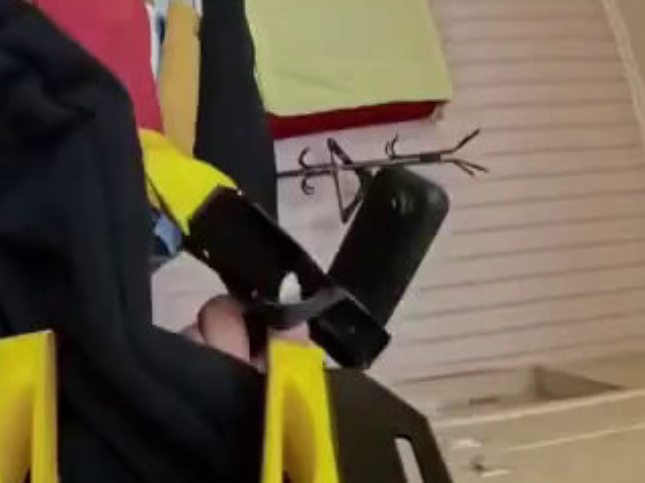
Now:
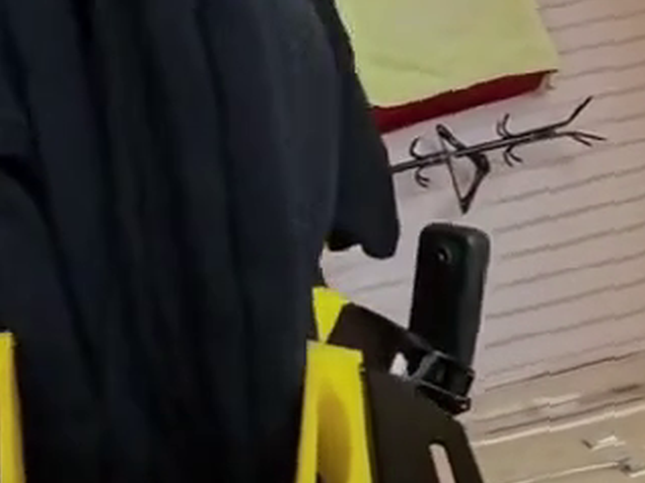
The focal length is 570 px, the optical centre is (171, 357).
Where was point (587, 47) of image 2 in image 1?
[482, 84]
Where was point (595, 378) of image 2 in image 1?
[454, 388]
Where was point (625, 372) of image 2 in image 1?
[485, 385]
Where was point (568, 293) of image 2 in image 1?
[437, 310]
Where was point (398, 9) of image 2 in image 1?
[306, 24]
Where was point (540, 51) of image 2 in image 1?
[438, 82]
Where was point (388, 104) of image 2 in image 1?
[283, 113]
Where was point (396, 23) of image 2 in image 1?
[303, 38]
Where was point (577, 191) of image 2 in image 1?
[454, 216]
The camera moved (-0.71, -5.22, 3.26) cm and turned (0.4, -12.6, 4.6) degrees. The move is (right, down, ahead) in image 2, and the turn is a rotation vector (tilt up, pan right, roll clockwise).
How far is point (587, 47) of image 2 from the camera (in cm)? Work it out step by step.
In image 1: (482, 84)
Lens distortion: too large to triangulate
Estimated depth ≈ 238.4 cm
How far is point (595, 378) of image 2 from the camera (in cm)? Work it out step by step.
In image 1: (454, 388)
Lens distortion: too large to triangulate
Estimated depth ≈ 257.9 cm
